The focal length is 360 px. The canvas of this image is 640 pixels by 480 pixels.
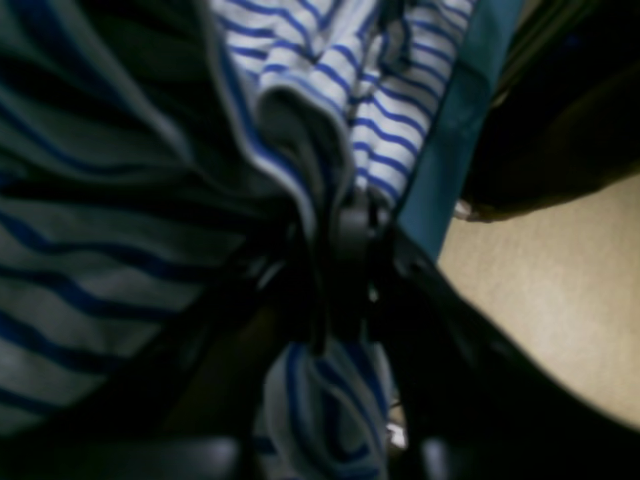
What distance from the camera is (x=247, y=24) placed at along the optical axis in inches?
9.35

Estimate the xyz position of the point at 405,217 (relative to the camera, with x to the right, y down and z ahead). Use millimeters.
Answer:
(58, -16, 245)

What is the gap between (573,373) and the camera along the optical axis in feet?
3.486

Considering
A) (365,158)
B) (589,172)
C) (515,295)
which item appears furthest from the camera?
(515,295)

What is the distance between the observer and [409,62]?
10.34 inches

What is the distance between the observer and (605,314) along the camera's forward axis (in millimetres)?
1147

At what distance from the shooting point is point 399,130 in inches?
9.70

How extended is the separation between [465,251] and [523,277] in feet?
0.701

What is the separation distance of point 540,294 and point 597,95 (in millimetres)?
652

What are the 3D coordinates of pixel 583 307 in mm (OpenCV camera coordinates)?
(867, 223, 1137)

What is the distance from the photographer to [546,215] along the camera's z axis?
3.983 feet

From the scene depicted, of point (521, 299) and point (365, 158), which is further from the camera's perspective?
point (521, 299)

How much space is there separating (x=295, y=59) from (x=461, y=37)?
0.152 m

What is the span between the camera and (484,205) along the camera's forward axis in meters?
1.112

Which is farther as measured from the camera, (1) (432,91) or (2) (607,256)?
(2) (607,256)

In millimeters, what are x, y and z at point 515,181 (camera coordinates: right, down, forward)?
(528, -159, 953)

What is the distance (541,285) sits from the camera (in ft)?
3.707

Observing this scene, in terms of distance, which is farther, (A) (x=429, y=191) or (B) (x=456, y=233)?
(B) (x=456, y=233)

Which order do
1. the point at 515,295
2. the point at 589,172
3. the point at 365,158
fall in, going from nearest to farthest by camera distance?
the point at 365,158 < the point at 589,172 < the point at 515,295

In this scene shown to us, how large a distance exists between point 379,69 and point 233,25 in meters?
0.100

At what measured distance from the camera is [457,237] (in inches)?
44.31

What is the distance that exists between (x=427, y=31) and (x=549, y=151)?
0.719 meters

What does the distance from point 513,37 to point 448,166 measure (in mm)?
674
